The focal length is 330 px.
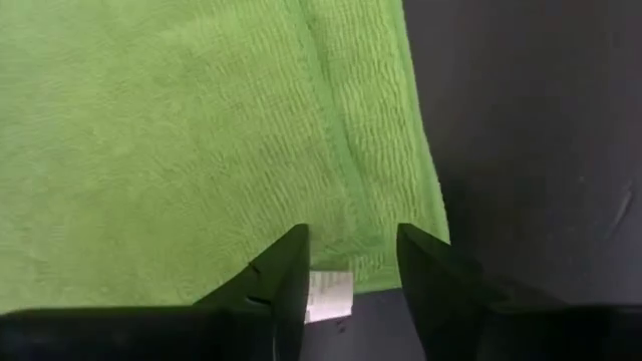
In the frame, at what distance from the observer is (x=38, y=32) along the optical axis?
0.106 metres

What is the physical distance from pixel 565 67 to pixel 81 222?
18.1cm

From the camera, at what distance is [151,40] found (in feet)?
0.354

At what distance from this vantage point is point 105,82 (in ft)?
0.354

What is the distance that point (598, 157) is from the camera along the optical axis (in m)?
0.121

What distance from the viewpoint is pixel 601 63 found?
0.117 metres

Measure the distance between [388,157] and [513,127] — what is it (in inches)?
1.87

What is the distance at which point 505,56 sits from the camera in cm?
11.5

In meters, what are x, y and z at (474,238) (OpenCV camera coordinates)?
(0.058, 0.021, 0.122)

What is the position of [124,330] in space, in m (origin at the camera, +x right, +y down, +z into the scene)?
(-0.021, 0.016, 0.035)

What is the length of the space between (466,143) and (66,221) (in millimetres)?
144

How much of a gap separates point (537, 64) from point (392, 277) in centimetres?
9.3

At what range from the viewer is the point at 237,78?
0.112 metres

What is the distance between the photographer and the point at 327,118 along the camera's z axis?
11.4cm

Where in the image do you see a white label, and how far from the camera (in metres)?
[328,292], 0.120 metres
